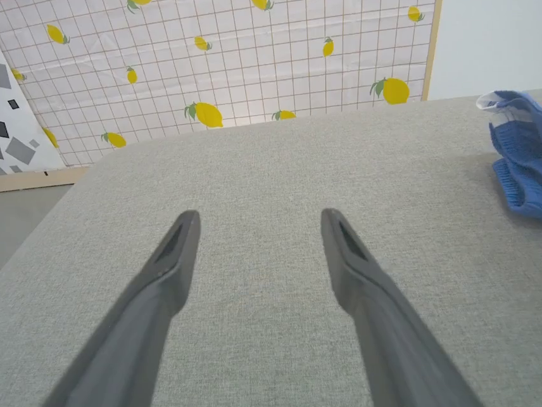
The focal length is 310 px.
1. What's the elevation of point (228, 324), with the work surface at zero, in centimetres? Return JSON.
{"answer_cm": 0.0}
